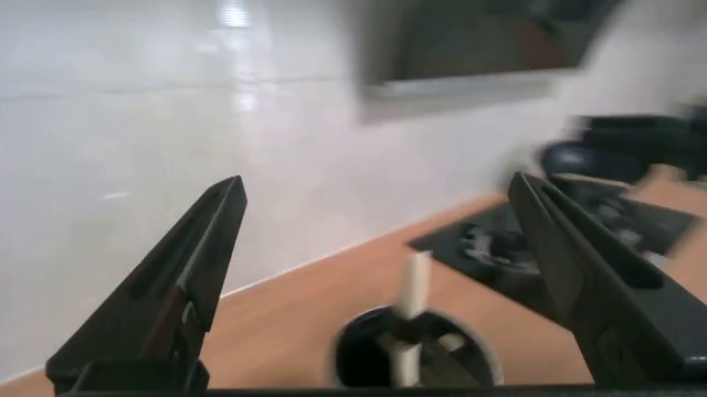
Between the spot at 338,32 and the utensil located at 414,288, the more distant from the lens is the spot at 338,32.
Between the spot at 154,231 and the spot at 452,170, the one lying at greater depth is the spot at 452,170.
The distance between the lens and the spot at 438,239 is 91.1 centimeters.
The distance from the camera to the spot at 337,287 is 71.6 centimeters.
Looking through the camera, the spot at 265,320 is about 61.7 centimeters away.
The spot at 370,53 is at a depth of 73.1 centimeters.
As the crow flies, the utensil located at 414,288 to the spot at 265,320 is 42.6 centimeters.
